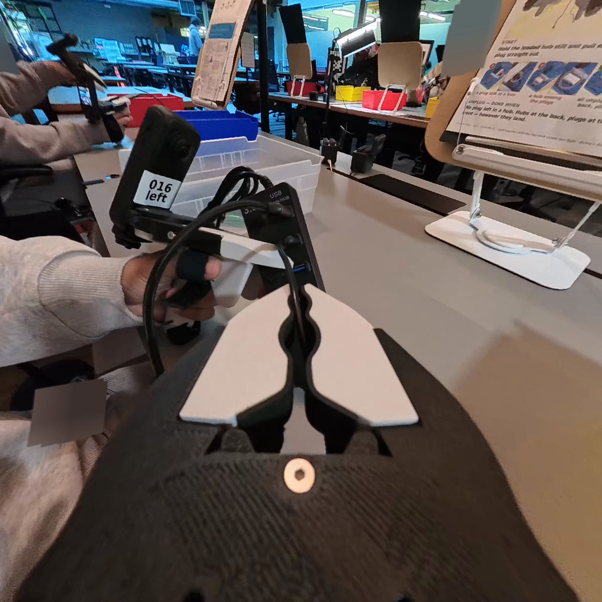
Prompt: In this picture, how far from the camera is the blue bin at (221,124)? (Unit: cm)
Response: 78.1 cm.

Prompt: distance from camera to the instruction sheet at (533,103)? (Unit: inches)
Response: 12.3 in.

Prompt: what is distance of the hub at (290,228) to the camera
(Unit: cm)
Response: 19.6 cm.

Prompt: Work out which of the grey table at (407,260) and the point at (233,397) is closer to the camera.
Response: The point at (233,397).

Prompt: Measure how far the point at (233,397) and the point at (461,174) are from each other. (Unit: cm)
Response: 233.0 cm.

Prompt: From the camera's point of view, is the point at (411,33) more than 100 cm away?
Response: Yes.

